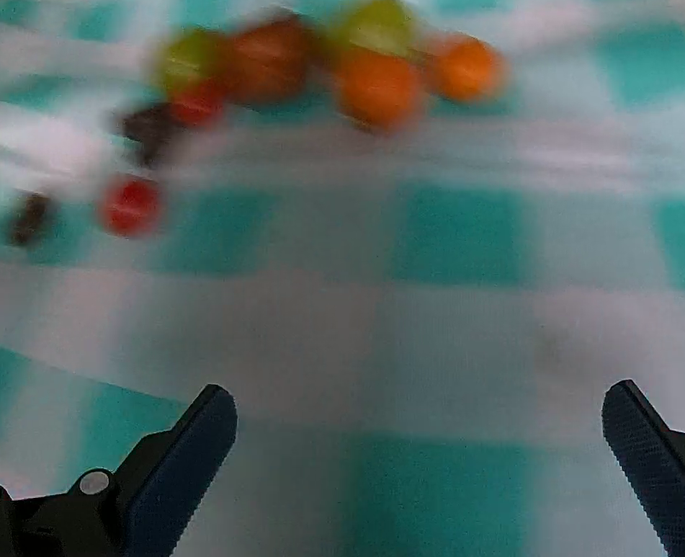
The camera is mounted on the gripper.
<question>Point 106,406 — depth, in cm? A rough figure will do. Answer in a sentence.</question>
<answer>The distance from the camera to point 106,406 is 14 cm.</answer>
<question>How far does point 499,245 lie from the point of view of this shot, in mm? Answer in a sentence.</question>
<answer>The estimated depth of point 499,245 from the camera is 146 mm.</answer>
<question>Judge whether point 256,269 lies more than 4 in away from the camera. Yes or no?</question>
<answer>Yes.</answer>
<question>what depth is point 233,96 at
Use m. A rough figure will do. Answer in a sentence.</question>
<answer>Measured from the camera, point 233,96 is 0.26 m away.</answer>
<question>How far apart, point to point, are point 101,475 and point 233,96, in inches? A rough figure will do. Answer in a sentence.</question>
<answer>distance from point 101,475 to point 233,96 is roughly 9 in</answer>
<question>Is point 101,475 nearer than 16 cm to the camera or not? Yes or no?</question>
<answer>Yes.</answer>
